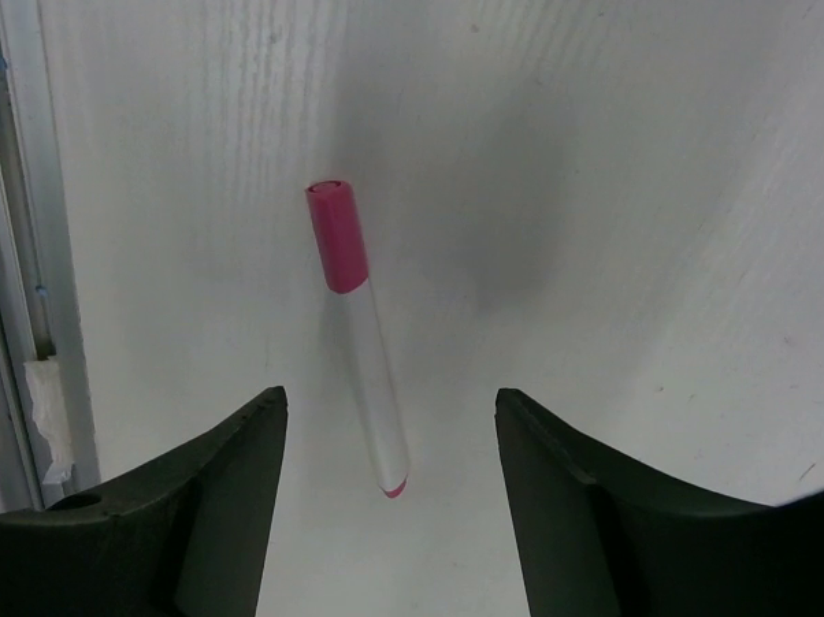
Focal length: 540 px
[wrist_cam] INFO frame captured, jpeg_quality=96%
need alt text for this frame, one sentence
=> A marker with a pink cap and white barrel lies on a pale surface between two black gripper fingers.
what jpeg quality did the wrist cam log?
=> The log shows a JPEG quality of 96%.
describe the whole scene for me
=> The camera looks down at a pale, slightly marked surface with one pink and white marker lying on it. Two black gripper fingers come in from the bottom corners, and a grey metal rail runs along the left edge with a scrap of white material near its lower end. The lighting is fairly dim, with soft shadows on the surface.
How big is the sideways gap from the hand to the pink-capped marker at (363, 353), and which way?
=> Left: 0.9 cm
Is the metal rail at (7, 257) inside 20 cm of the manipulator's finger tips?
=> Yes
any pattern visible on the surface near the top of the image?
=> Yes, there are faint, roughly parallel wavy lines across the pale surface, along with a few small dark specks.
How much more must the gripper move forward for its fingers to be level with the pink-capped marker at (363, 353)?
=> 2.9 cm
